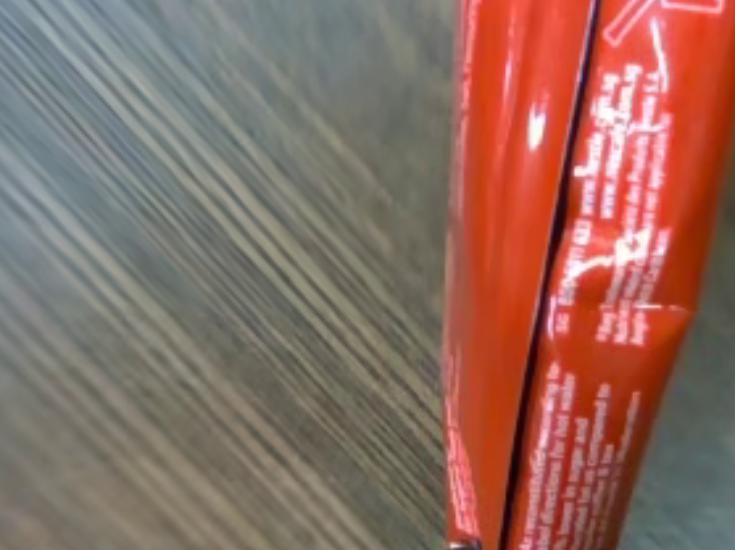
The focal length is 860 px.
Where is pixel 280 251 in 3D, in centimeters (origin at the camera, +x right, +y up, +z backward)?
(-1.1, 0.3, -11.6)

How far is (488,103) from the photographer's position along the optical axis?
76 millimetres

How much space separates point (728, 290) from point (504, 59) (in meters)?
0.05

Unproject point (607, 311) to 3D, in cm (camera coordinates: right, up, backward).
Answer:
(2.1, -0.3, -7.2)

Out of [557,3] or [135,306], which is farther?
[135,306]

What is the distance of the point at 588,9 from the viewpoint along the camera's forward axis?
6.9 centimetres

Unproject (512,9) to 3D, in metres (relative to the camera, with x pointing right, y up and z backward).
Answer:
(0.013, 0.023, -0.073)

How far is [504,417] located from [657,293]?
0.058 feet

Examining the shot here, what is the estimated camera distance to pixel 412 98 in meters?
0.11

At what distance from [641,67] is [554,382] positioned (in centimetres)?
2.8

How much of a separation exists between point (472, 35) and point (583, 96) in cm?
1.4

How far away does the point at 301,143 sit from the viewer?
0.11 metres

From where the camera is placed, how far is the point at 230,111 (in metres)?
0.11

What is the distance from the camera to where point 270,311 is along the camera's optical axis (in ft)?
0.39

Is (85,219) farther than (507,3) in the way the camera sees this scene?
Yes

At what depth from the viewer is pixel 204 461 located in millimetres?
125

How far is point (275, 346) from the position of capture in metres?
0.12

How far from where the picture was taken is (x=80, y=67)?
117 mm

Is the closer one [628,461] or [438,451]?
[628,461]

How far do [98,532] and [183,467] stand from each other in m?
0.02
